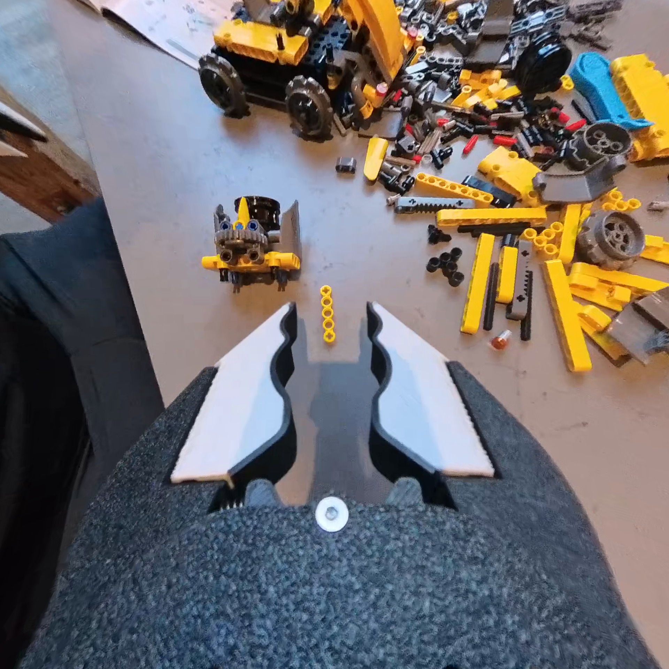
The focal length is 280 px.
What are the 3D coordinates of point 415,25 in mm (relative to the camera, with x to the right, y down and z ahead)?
(70, -266, 242)

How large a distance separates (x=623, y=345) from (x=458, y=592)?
7.17 inches

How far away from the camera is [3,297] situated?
299mm

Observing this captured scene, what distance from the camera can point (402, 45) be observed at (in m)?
0.217

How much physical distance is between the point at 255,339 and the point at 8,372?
0.277 meters

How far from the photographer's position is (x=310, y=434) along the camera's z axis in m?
0.168

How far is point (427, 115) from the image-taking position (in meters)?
0.209

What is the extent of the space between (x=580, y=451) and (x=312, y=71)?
1.035ft

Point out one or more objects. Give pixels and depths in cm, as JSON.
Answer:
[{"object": "grey table", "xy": [145, 152], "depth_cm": 24.4}]

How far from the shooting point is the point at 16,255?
0.322m

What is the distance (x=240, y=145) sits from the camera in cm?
23.8

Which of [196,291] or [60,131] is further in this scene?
[60,131]

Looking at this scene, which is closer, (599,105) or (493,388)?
(493,388)

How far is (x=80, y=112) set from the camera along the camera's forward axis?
0.265 meters

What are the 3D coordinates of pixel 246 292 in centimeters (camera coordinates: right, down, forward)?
(-6.2, -2.9, 19.8)

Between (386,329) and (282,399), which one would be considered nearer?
(282,399)

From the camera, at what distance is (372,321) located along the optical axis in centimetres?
12.9

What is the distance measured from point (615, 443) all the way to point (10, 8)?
317.6cm
